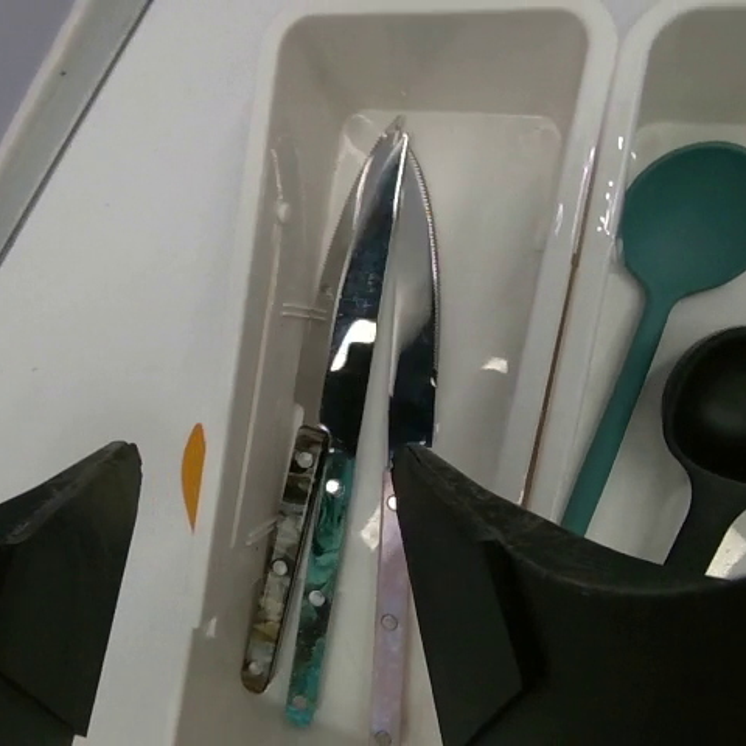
### After giving the photo a quarter turn to the right, is the gripper above or below the teal spoon at x=703, y=210?
Above.

### Would the teal spoon at x=703, y=210 be in the half of this photo touching the neighbouring image if the neighbour went on the left?
No.

### A scanner reads this picture one horizontal line at a time, beginning with the top line. Which of the teal spoon at x=703, y=210 or the black spoon at x=723, y=387 does it reach first?
The teal spoon.

### In a sideways sweep starting at the far right edge of the camera view, does the gripper line up with the black spoon at x=723, y=387 after or before its current spot?
Before.

